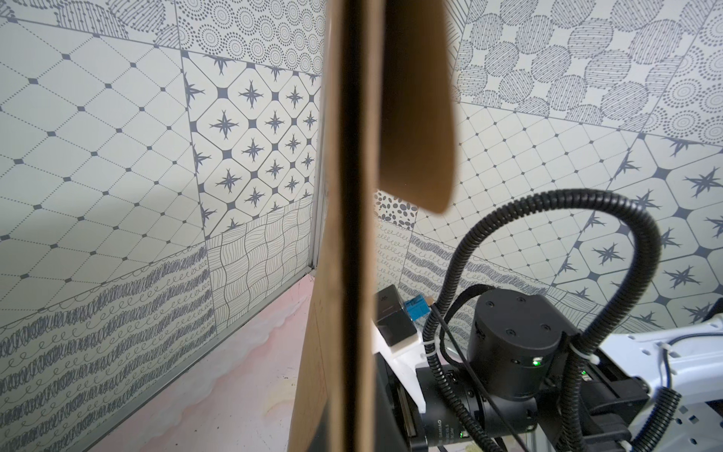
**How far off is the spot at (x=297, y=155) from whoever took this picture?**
Estimated at 735 mm.

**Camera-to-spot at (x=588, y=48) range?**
It's about 456 mm away.

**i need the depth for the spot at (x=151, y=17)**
368 mm, roughly.

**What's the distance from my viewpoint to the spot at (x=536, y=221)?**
I'd say 585 mm.

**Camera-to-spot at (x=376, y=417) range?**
Estimated at 64 mm.

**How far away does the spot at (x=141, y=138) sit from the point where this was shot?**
It's 401 mm away.

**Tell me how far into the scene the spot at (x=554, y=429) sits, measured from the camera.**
The spot at (x=554, y=429) sits about 206 mm away.

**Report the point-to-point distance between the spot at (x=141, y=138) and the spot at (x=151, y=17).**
roughly 164 mm

